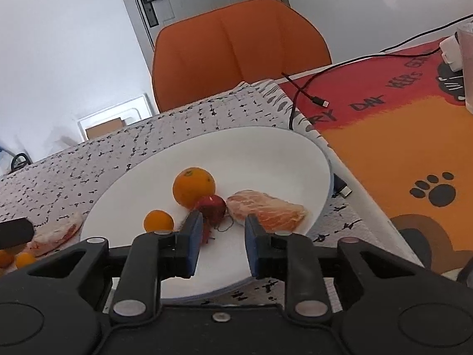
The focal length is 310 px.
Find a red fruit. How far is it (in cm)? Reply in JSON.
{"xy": [211, 205], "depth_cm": 23.2}
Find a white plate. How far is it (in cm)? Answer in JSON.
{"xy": [278, 162], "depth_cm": 26.6}
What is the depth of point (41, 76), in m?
1.610
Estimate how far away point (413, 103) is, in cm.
33.6
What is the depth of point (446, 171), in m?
0.215
